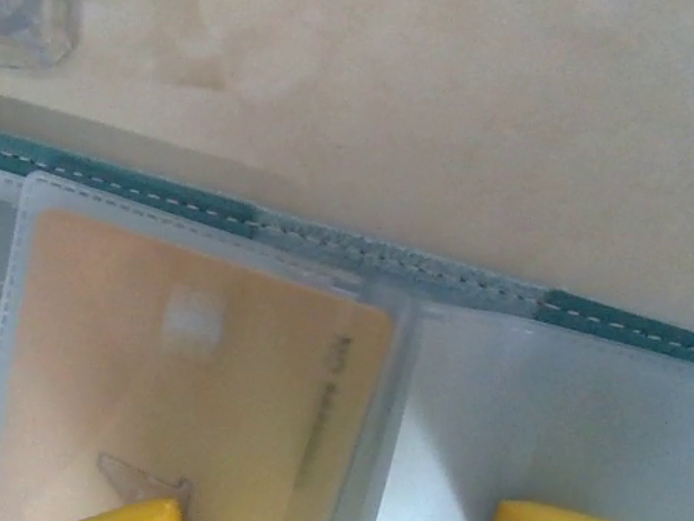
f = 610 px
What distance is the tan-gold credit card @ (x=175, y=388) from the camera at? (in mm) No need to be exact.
Approx. 87 millimeters
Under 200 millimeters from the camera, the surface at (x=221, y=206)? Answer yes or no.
Yes
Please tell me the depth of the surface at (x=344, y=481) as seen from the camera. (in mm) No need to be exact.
Approx. 83 millimeters
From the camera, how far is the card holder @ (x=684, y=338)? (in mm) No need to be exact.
Approx. 84 millimeters
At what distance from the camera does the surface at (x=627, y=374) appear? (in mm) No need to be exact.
Approx. 80 millimeters
